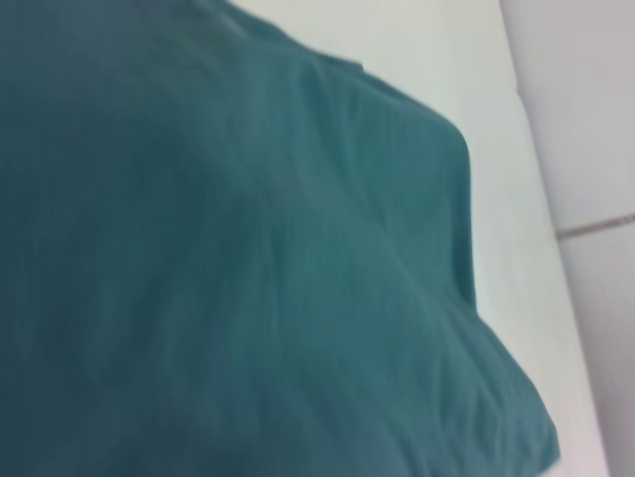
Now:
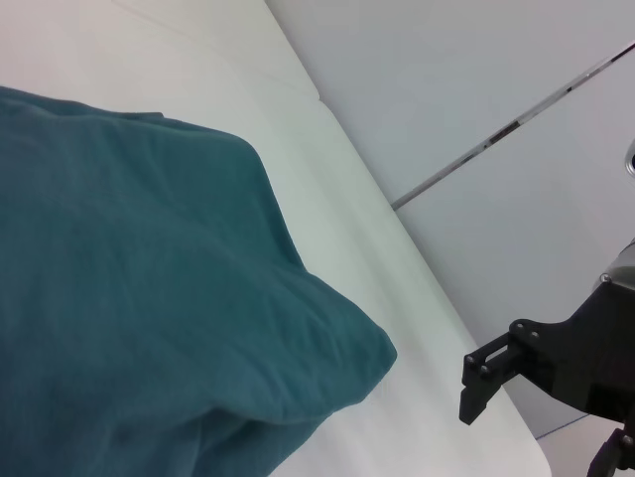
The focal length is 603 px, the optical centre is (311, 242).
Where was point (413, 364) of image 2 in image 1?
hidden
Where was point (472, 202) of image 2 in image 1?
out of view
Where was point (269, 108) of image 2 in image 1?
[465, 87]
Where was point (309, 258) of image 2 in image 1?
hidden
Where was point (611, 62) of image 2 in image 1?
out of view
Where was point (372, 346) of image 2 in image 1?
[539, 444]
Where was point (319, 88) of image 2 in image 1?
[519, 78]
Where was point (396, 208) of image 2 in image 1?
[562, 237]
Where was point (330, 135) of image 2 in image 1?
[517, 135]
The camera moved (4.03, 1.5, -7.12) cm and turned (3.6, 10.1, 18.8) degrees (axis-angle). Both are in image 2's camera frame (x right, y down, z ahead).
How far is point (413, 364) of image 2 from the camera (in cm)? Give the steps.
In image 1: hidden, so can't triangulate
Depth by eye ≈ 57.2 cm
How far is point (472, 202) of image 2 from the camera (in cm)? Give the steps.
In image 1: out of view, so can't triangulate
Depth by eye ≈ 81.3 cm
